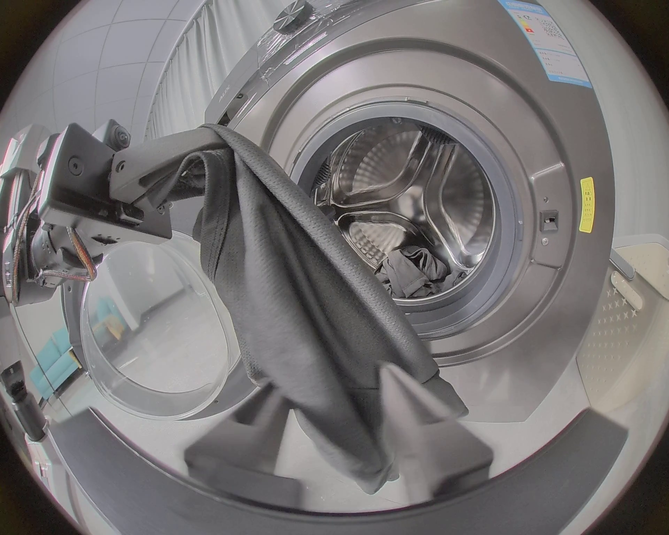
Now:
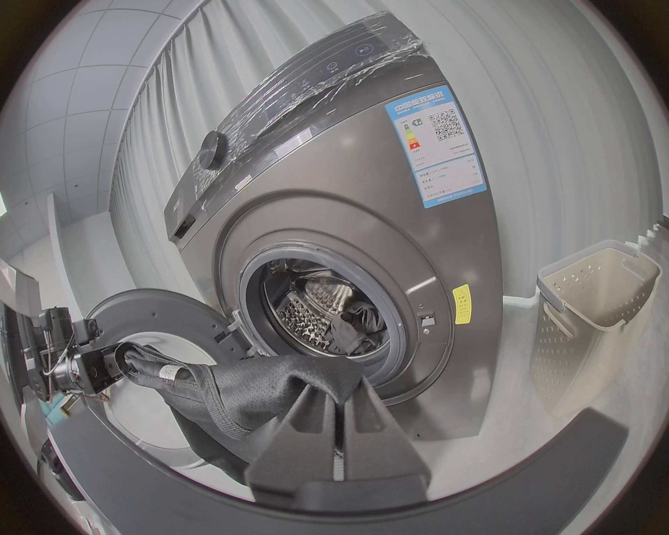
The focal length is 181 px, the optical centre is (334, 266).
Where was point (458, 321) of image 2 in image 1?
[582, 227]
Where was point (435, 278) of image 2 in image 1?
[562, 164]
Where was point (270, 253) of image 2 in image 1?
[353, 114]
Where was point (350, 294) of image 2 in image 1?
[401, 238]
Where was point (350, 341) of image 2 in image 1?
[411, 280]
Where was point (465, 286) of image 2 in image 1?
[590, 180]
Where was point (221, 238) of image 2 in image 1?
[280, 110]
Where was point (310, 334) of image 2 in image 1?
hidden
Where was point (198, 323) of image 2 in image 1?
hidden
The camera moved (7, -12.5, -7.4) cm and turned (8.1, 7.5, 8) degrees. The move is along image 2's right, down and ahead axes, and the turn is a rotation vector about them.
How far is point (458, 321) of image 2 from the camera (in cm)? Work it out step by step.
In image 1: (582, 227)
Lens distortion: too large to triangulate
Estimated depth ≈ 19.6 cm
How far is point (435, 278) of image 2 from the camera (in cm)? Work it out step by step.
In image 1: (562, 164)
Lens distortion: too large to triangulate
Estimated depth ≈ 19.2 cm
